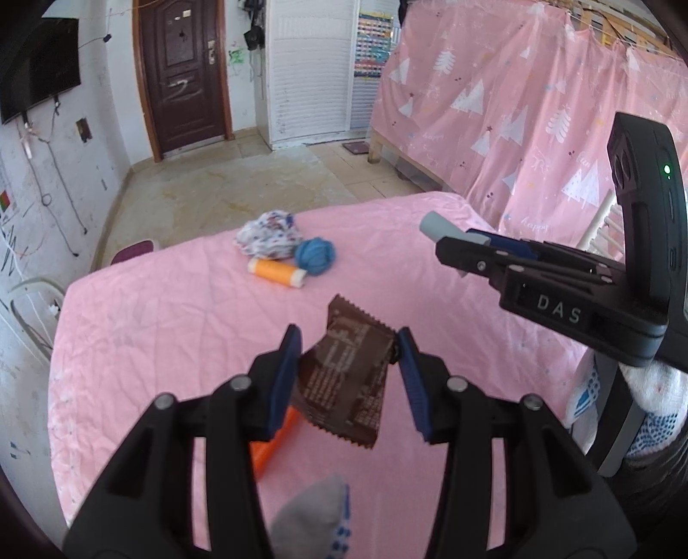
I'm wondering how far the spot at (389, 92) is from the blue yarn ball at (315, 255). A rough figure will do.
=> 181 cm.
I'm wondering how far the brown snack wrapper at (348, 379) is from the spot at (367, 263). A rough figure will do.
=> 17 cm.
I'm wondering how far the crumpled printed cloth at (268, 234) is from the pink bedsheet at (173, 326). A rough figure will do.
=> 13 cm.
I'm wondering how far the orange flat packet at (268, 451) is from the dark door at (183, 74). A rough figure will do.
=> 288 cm.
I'm wondering how far the spot at (207, 163) is from the spot at (315, 164). A rough figure will do.
=> 99 cm.
I'm wondering how far the spot at (428, 446) is from the spot at (566, 312). A rough figure will do.
=> 13 cm.
At what distance from the camera does the blue yarn ball at (315, 255) appear? A rough figure will do.
=> 24 cm.
